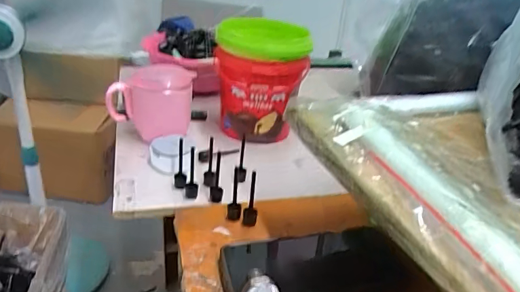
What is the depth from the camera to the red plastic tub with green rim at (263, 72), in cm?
62.9
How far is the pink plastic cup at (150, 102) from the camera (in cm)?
59.3
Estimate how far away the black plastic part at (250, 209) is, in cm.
44.0
